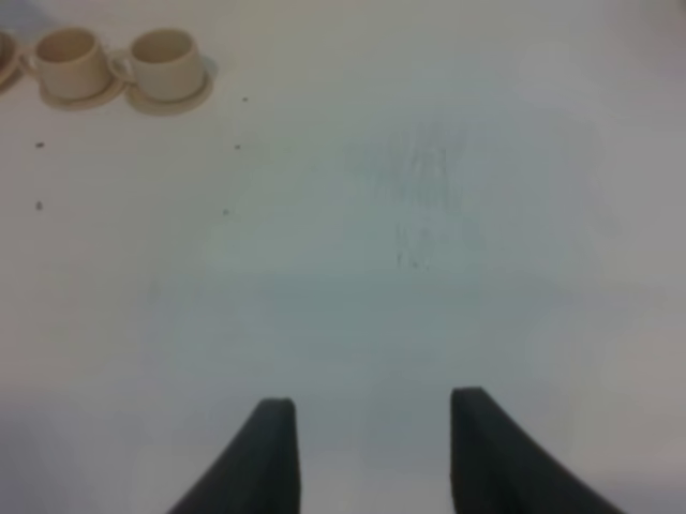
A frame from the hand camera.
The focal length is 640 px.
In camera coordinates, point column 464, row 225 has a depth of 42.6cm.
Point column 167, row 222 sits 43.8cm from the camera.
The estimated distance from point column 550, row 232 to the table at column 429, row 213 is 7.8cm.
The table at column 429, row 213 is at a depth of 43.4cm.
In the real scene, point column 89, row 232 and point column 19, row 190 are separated by 7.2cm, point to point.
In this photo, of point column 624, row 468 and point column 550, row 232, the one closer to the camera is point column 624, row 468.
